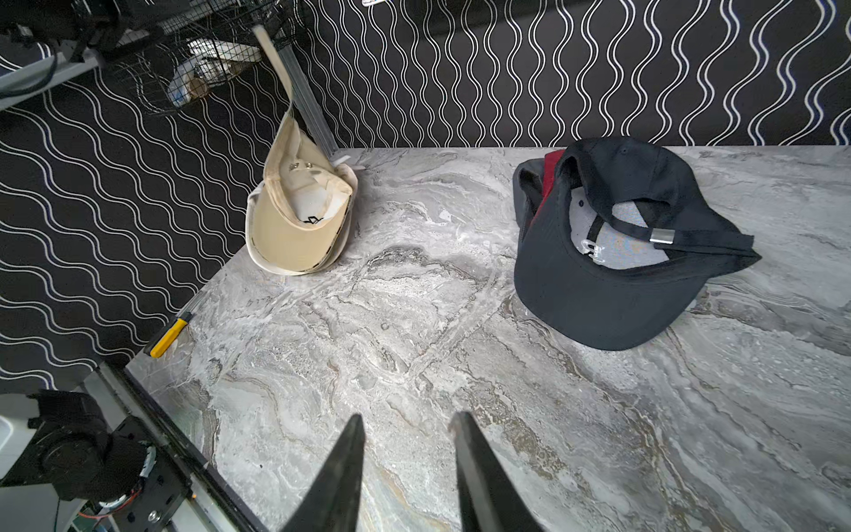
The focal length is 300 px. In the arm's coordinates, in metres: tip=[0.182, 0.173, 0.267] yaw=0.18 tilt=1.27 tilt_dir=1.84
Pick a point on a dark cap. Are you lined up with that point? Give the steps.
Dark cap: at (598, 275)
Spot straight below the gripper: (494, 530)
Offset right in the image ~ 0.163 m
Offset up in the image ~ 0.202 m
Image right, in the arm's axes = (cos(yaw), sin(yaw)) = (cos(0.18), sin(0.18)) = (0.984, 0.179)
Image up, in the arm's axes = (-sin(yaw), cos(yaw)) = (-0.179, 0.984)
Move = offset right * image right + offset up * image up = 0.163 * (0.984, 0.179) + 0.202 * (-0.179, 0.984) = (0.124, 0.228) m
Target = tip + move = (0.182, 0.173) + (0.124, 0.228) = (0.306, 0.401) m
Distance to move = sqrt(0.124**2 + 0.228**2) = 0.260 m
Lined up (within 0.02 m)? 0.260 >= 0.02, so no
